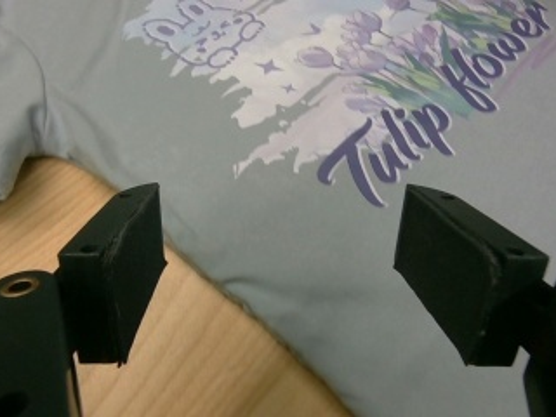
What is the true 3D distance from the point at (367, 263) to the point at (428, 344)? 0.039 meters
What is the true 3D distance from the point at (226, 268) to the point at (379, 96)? 0.129 meters
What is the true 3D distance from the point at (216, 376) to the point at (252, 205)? 0.077 meters
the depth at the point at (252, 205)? 0.181 meters
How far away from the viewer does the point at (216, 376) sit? 0.143 meters
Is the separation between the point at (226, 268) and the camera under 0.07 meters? Nope
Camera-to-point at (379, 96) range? 0.214 meters
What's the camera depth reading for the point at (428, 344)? 0.150 meters
